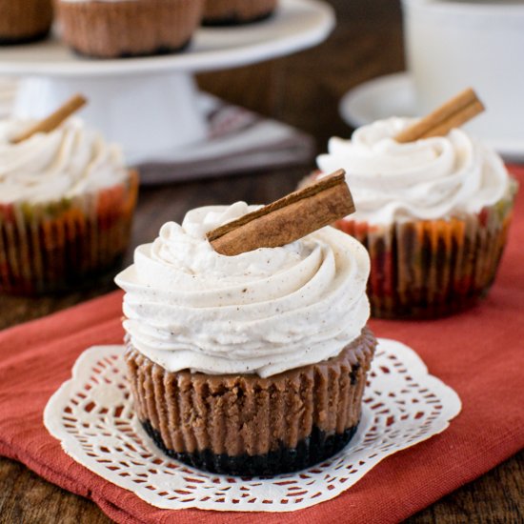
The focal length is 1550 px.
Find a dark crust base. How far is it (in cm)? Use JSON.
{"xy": [263, 462], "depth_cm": 42.9}
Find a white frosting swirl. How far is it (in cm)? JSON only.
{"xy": [243, 299], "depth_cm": 41.6}
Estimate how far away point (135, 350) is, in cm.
43.8
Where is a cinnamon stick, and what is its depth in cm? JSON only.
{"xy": [286, 217], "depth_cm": 42.8}
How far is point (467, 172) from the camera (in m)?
0.515
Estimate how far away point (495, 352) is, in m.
0.495
